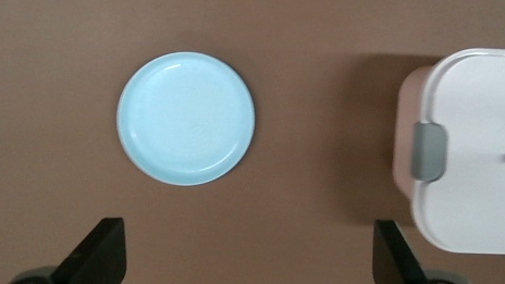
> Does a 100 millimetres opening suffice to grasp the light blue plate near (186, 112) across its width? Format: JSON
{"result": false}
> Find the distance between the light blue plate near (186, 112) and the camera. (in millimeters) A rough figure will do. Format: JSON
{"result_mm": 595}
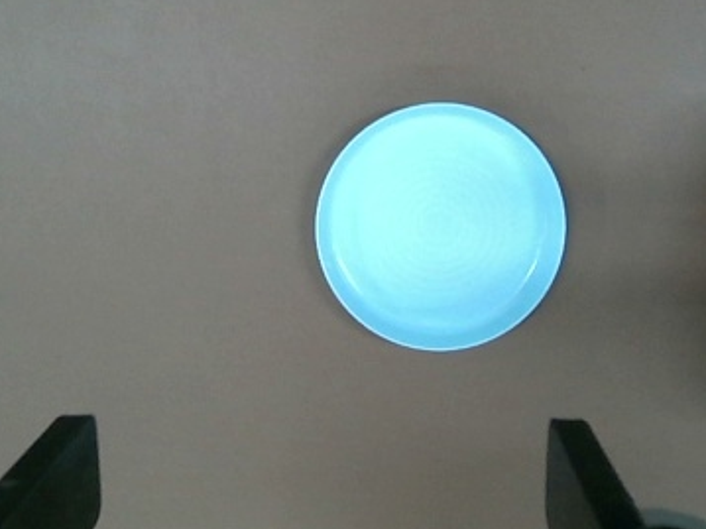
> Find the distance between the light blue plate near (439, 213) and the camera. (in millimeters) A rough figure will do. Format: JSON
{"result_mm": 581}
